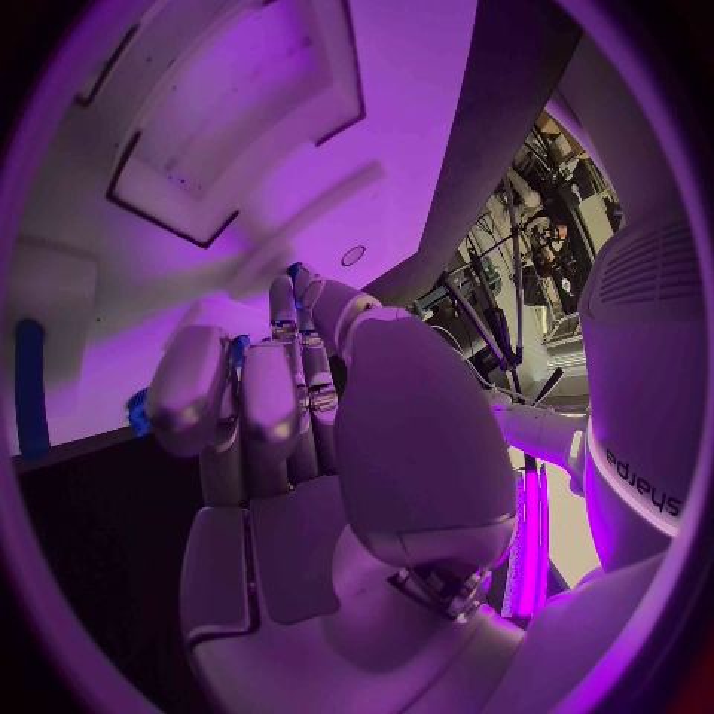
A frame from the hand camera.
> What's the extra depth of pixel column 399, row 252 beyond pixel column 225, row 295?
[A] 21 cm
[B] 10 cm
[B]
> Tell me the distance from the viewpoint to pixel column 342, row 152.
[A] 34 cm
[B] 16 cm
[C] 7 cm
[C]
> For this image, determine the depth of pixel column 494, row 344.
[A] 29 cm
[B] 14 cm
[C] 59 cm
[C]
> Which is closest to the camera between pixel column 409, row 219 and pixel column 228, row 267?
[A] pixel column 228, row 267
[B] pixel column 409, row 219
[A]
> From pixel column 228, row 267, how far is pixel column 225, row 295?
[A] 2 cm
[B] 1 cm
[A]
